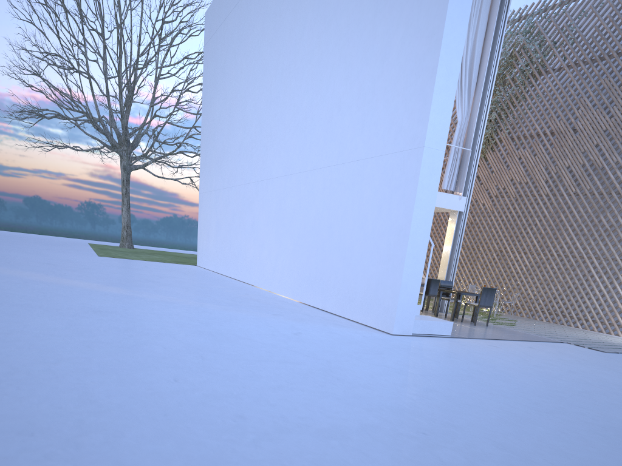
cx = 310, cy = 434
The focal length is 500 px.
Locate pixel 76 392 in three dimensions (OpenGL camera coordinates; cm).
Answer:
(-87, 15, -184)

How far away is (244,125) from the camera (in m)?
7.33

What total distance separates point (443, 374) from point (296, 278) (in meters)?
3.45

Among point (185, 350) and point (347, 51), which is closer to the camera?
point (185, 350)

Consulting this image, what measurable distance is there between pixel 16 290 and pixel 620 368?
16.0 feet

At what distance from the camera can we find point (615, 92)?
6.13 metres

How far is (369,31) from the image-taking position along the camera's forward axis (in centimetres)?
426

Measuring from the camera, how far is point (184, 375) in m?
2.24

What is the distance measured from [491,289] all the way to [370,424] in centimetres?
422

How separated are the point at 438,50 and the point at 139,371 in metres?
3.18

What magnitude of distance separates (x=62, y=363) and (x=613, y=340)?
19.0 ft

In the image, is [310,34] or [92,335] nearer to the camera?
[92,335]

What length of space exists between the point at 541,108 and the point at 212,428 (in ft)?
25.6

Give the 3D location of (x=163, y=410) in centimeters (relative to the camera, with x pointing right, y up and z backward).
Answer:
(-52, 8, -176)

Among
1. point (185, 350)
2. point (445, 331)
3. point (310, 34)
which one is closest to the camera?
point (185, 350)

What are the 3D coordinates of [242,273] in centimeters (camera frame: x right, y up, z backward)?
(-105, 248, -772)

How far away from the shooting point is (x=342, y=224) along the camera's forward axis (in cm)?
482

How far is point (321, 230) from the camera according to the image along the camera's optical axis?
206 inches

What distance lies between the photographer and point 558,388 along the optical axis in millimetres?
2904

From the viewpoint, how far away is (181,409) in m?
1.79

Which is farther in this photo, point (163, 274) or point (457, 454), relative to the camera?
point (163, 274)

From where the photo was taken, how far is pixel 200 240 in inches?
398

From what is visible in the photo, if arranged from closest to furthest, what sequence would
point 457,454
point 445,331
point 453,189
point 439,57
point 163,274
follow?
point 457,454
point 439,57
point 445,331
point 453,189
point 163,274
